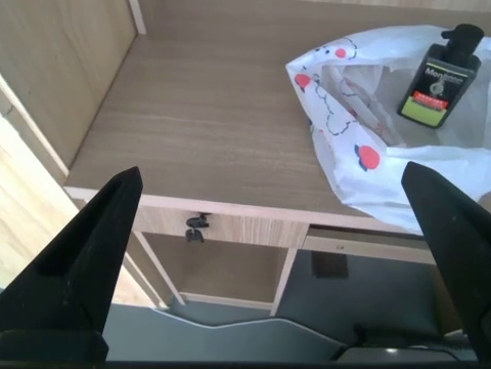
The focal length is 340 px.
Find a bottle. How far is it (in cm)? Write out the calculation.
Location: (447, 71)
Edges: (421, 62), (468, 86)
Apparent size = √((468 − 421)² + (86 − 62)²) = 53 px
Physical size ≈ 6.3 cm
Depth = focal length × physical size / apparent size = 340 × 6.3 / 53 = 40.4 cm
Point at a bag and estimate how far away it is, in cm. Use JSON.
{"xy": [352, 76], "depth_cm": 52.8}
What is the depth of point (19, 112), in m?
0.355
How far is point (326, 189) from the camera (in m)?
0.426
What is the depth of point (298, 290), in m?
1.071
